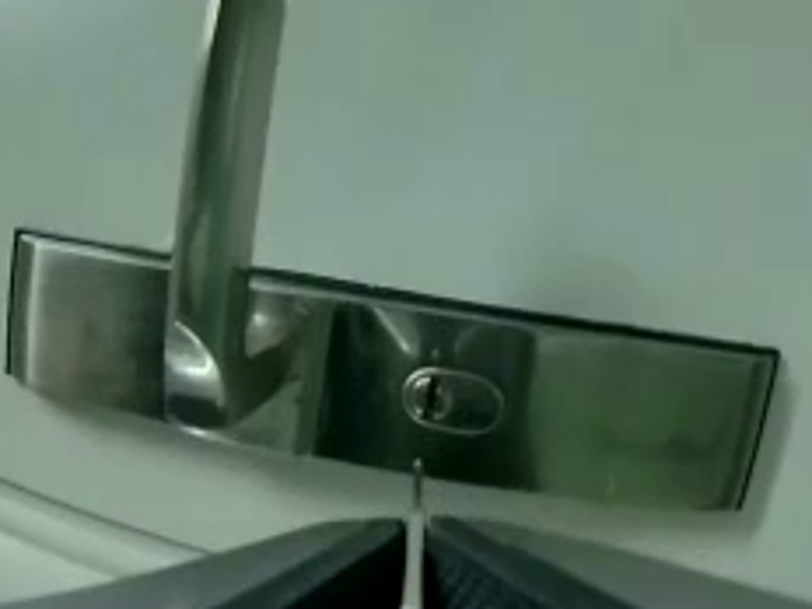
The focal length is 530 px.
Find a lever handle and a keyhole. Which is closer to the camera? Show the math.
Lever handle: at (222, 176), depth ≈ 13.7 cm
Keyhole: at (449, 400), depth ≈ 18.8 cm
Comparison: 13.7 < 18.8
Closer: lever handle
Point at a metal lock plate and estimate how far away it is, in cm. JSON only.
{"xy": [649, 414], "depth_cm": 18.6}
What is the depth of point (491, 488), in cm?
19.8
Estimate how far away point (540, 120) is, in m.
0.193
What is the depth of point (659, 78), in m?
0.189
